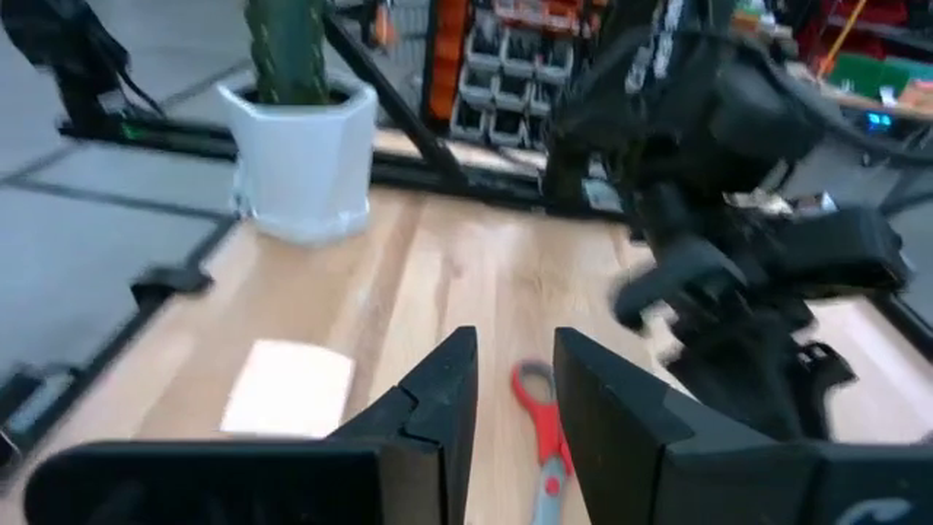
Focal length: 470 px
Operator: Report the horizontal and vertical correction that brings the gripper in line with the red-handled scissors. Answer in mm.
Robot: right by 48 millimeters / down by 181 millimeters
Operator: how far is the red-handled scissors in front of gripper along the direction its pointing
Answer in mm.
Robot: ~156 millimeters
